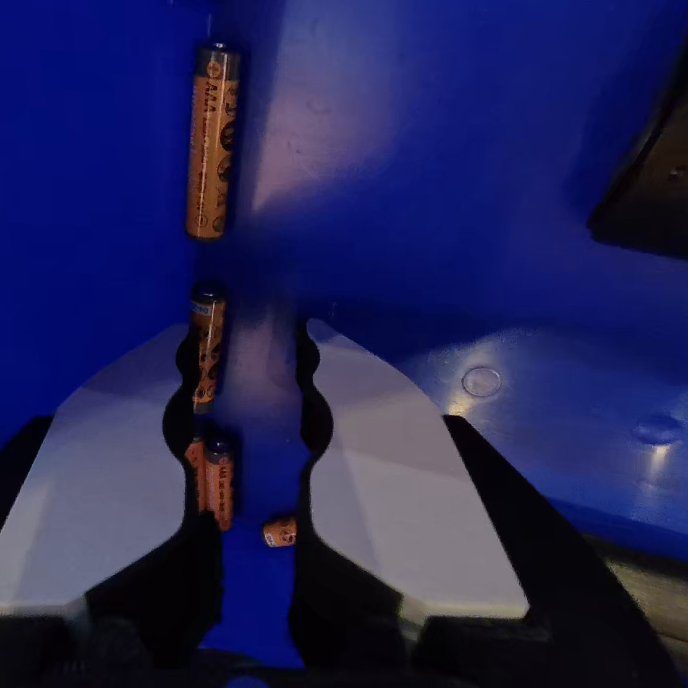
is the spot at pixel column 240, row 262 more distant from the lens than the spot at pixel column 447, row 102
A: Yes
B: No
A: Yes
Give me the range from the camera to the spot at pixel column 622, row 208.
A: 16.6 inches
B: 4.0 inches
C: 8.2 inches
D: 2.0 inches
B: 4.0 inches
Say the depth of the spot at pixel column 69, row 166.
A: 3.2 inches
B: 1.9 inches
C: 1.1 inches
A: 3.2 inches
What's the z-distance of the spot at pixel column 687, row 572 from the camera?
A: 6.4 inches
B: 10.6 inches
A: 6.4 inches
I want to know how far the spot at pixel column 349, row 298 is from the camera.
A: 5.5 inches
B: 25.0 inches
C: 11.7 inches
A: 5.5 inches
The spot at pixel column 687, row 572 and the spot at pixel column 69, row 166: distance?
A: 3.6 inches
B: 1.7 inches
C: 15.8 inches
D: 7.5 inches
D: 7.5 inches
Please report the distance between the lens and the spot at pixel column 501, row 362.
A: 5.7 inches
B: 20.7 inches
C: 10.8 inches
A: 5.7 inches
